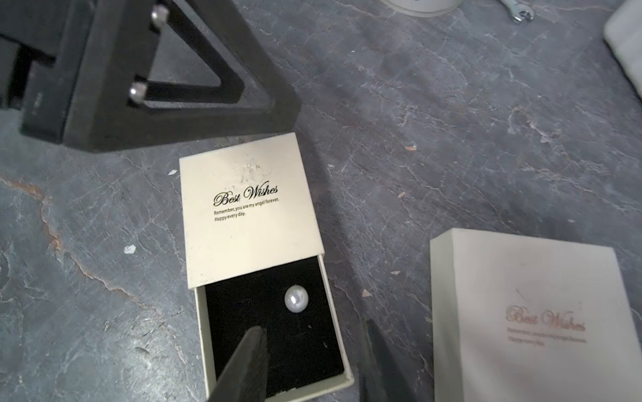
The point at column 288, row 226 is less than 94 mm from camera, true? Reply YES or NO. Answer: NO.
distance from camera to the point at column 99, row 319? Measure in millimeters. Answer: ~184 mm.
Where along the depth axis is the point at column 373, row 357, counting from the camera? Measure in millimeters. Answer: ~85 mm.
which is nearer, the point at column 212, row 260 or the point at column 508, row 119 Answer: The point at column 212, row 260.
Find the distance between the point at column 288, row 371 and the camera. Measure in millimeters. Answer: ~170 mm.
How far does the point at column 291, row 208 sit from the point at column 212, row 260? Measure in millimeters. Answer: ~54 mm.
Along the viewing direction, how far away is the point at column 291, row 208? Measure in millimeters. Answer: ~178 mm.
